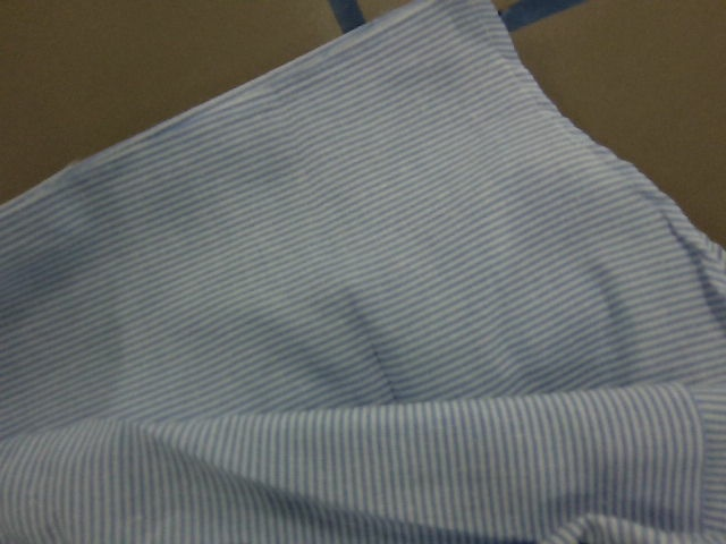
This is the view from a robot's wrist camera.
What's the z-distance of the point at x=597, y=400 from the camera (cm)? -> 15.6
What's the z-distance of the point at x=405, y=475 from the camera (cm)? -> 15.2
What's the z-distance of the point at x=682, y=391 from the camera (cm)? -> 15.5
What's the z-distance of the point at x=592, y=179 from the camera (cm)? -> 17.3
